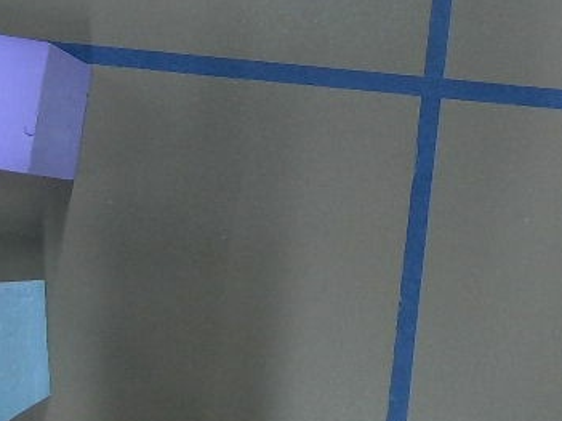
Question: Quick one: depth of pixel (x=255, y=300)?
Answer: 0.382 m

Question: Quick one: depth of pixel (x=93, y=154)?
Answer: 0.388 m

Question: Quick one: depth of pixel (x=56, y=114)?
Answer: 0.350 m

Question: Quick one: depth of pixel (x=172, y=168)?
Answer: 0.386 m

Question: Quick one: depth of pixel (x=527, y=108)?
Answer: 0.376 m

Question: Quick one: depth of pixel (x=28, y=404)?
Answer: 0.359 m

